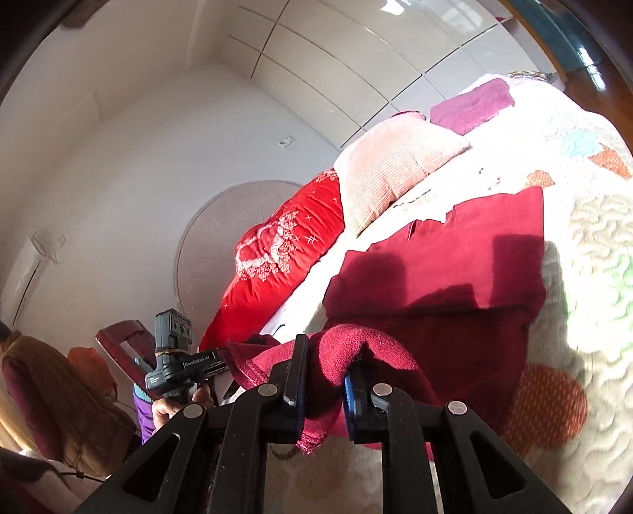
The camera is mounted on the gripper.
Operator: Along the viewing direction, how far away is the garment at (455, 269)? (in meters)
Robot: That's 0.264 m.
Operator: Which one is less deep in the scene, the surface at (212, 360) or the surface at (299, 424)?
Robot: That's the surface at (299, 424).
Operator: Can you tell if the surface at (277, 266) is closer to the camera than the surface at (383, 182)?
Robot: no
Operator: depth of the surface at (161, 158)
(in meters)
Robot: The camera is 1.458 m from the surface at (161, 158).
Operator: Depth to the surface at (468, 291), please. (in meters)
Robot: The surface at (468, 291) sits about 0.222 m away.
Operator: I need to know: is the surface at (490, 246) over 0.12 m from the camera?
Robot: yes
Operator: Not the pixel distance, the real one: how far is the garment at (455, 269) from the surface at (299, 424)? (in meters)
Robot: Roughly 0.268 m in a straight line.
